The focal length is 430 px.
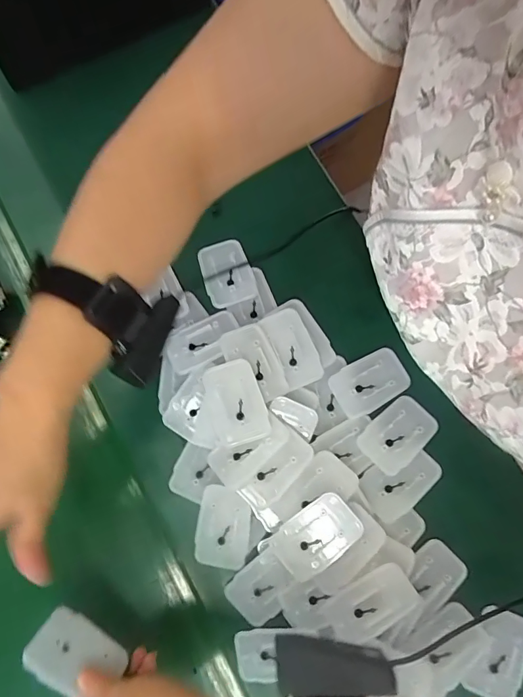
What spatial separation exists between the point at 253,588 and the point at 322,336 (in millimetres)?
228

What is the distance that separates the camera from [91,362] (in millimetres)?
272

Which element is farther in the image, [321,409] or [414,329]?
[321,409]

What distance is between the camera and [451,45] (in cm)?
20.2

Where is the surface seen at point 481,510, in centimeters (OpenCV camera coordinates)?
(19.9, 14.9, 38.8)

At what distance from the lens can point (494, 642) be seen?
0.33 meters

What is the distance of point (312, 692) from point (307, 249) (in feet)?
1.12

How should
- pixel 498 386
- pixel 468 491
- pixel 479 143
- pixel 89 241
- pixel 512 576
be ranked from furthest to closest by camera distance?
pixel 468 491, pixel 512 576, pixel 89 241, pixel 498 386, pixel 479 143

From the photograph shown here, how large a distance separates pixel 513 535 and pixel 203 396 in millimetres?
295

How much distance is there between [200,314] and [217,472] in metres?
0.15

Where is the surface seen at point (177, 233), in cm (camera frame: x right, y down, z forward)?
(-5.9, -7.7, 30.6)

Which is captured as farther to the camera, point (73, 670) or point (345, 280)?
point (345, 280)

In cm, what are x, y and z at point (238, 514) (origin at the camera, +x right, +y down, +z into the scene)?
(-2.0, 14.2, 35.1)

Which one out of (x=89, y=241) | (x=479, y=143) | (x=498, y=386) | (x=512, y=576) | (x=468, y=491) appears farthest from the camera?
(x=468, y=491)

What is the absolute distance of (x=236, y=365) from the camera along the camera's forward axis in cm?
36.6

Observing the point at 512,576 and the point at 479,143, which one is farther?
the point at 512,576

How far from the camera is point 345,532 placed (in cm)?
32.5

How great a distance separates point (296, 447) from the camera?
0.36 meters

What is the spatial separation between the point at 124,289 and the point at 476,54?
211mm

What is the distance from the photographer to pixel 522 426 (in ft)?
0.78

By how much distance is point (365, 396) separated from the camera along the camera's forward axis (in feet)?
1.26

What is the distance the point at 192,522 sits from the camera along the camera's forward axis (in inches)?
14.05

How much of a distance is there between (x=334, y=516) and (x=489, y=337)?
17.3cm
